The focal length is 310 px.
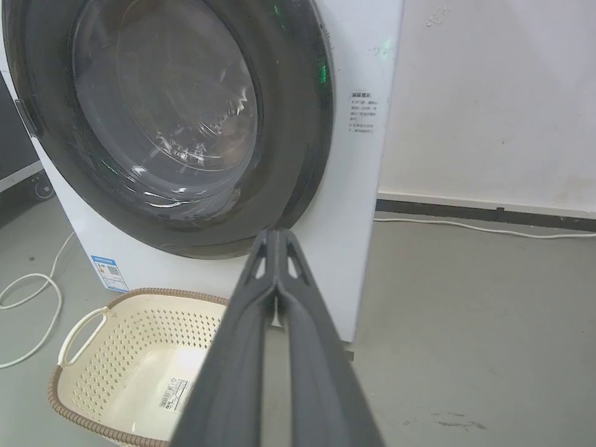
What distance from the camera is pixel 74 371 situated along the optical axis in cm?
45.0

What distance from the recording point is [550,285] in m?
0.77

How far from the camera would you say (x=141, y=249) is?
598mm

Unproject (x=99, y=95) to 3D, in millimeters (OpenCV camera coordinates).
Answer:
(-320, -208, 456)

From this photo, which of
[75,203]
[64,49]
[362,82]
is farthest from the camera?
[75,203]

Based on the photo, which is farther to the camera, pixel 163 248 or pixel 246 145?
pixel 163 248

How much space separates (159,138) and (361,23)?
357 millimetres

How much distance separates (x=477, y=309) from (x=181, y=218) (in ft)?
2.20

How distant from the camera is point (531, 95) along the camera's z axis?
30.87 inches

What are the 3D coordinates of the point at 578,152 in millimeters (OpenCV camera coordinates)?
(736, -187, 835)

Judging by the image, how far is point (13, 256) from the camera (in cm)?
88.4

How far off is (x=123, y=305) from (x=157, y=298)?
0.209 feet

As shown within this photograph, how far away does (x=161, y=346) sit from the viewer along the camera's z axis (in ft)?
2.01

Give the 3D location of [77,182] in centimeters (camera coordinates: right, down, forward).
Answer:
(-38.3, -7.1, 48.8)

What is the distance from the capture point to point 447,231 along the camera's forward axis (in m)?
0.95

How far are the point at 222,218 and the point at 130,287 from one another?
16.06 inches

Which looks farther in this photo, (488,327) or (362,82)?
(488,327)

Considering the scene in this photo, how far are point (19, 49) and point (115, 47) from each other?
13.3 cm

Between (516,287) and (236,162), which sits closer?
(236,162)

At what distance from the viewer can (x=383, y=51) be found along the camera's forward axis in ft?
1.06

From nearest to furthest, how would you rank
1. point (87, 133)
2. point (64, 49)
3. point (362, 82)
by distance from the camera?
point (362, 82) → point (64, 49) → point (87, 133)

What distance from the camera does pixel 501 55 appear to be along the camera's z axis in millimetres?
749

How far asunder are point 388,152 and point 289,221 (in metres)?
0.63
